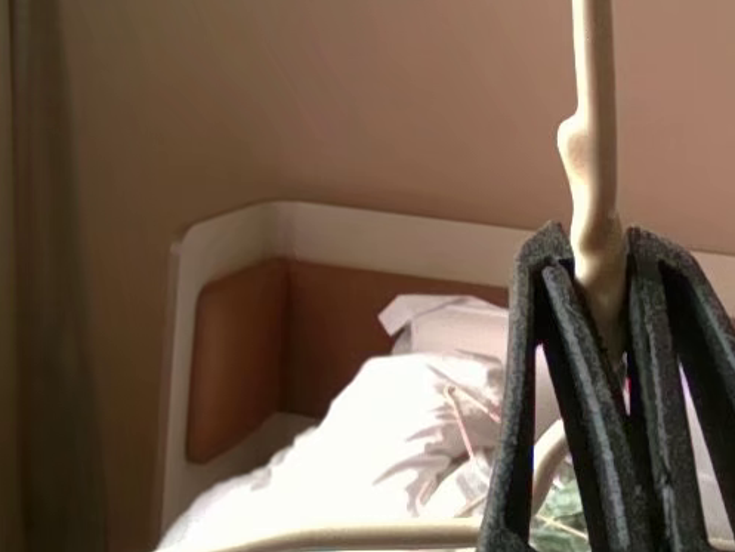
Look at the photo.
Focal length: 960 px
Say the depth of the spot at column 176, row 160. ~193 cm
Say the depth of the spot at column 303, row 458. ~127 cm
Say the depth of the spot at column 52, row 412. ~207 cm
Say the depth of the spot at column 280, row 25. ~178 cm
Say the depth of the spot at column 67, row 373. ~208 cm
Say the depth of the spot at column 190, row 312. ~157 cm
How far is the spot at column 358, row 397 from where the picture was taken? ~124 cm
